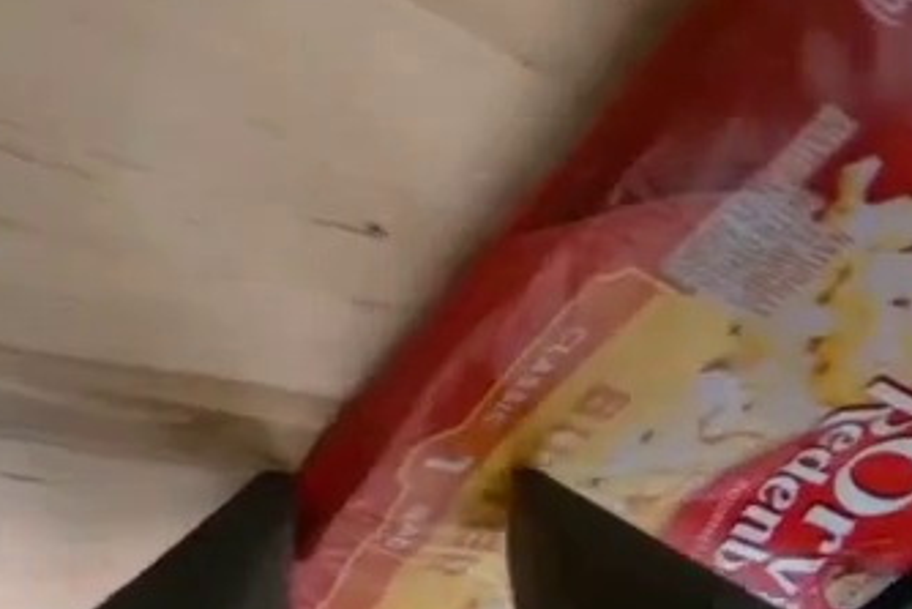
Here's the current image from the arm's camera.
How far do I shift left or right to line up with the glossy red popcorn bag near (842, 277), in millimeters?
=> 48 mm right
